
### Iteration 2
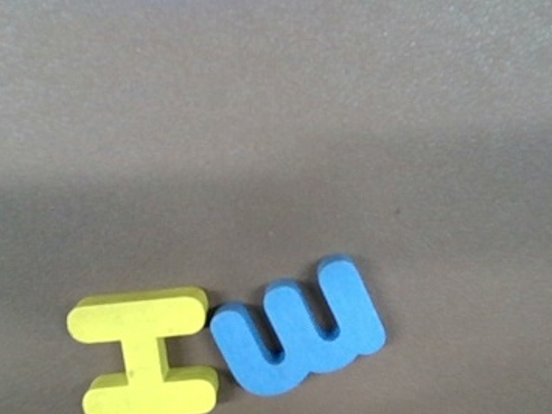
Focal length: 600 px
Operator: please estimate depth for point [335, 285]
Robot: approx. 13.6 centimetres
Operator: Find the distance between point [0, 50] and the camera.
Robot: approx. 13.7 centimetres

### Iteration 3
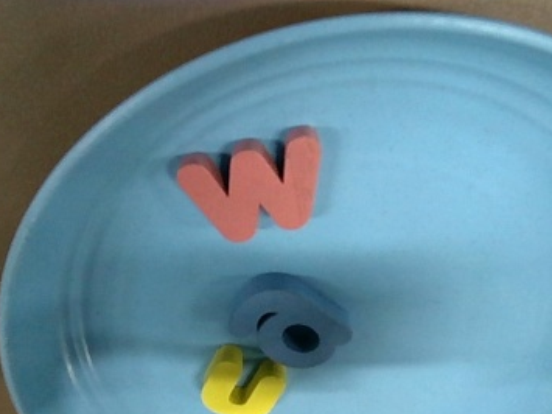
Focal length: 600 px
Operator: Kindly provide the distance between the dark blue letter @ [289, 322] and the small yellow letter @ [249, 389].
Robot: approx. 3.1 centimetres
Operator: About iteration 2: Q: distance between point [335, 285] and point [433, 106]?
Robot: approx. 4.6 centimetres
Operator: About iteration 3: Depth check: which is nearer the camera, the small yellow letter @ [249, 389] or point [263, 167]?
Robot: point [263, 167]
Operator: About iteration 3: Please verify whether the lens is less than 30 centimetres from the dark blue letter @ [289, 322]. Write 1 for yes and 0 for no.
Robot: 1
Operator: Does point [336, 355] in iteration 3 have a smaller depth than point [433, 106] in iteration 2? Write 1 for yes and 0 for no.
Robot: 0
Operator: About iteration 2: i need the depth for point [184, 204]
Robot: approx. 14.1 centimetres
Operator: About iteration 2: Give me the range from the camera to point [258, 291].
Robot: approx. 14.4 centimetres
